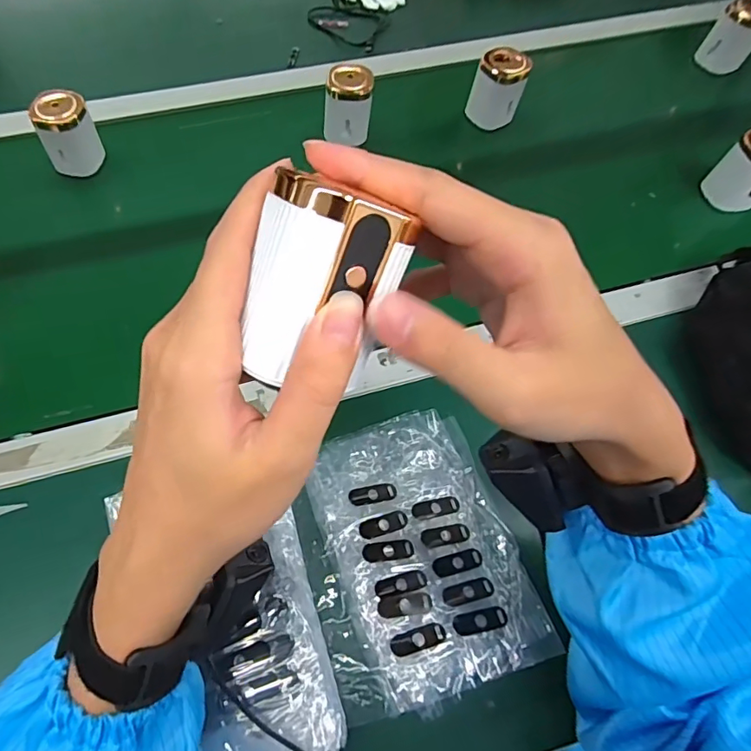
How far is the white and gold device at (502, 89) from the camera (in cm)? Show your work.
Edge pixels: (512, 48), (483, 130)
Physical span ≈ 11.0 cm
Span in pixels = √((512 − 483)² + (130 − 48)²) = 87 px
Focal length ≈ 510 px
Distance from the camera = focal length × physical span / span in pixels = 510 × 11.0 / 87 = 64.5 cm
